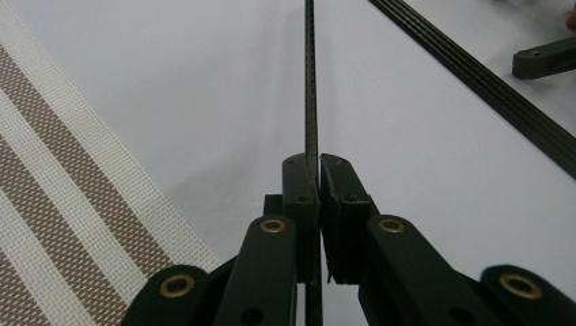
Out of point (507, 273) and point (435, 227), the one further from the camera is point (435, 227).
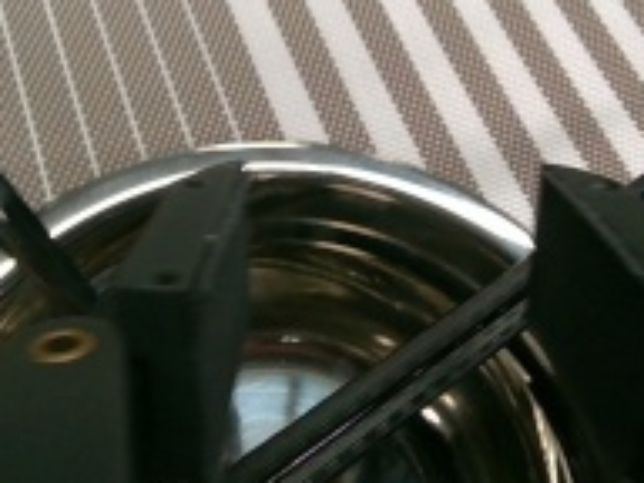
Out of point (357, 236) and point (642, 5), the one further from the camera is point (642, 5).
